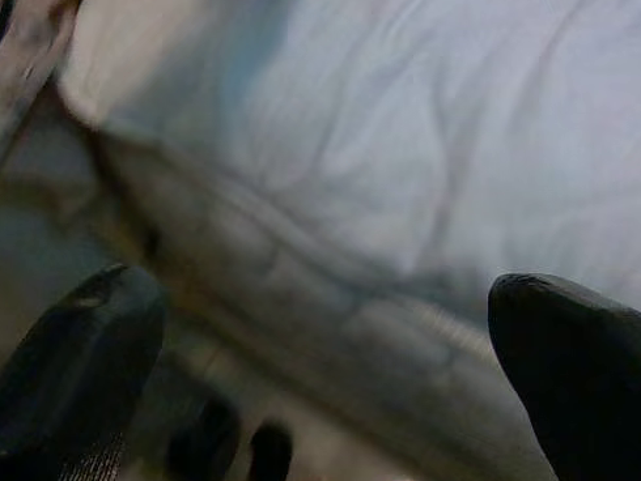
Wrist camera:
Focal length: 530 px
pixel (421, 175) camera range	28 cm
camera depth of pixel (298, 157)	32 cm
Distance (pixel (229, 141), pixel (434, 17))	14 cm
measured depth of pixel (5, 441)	6 cm
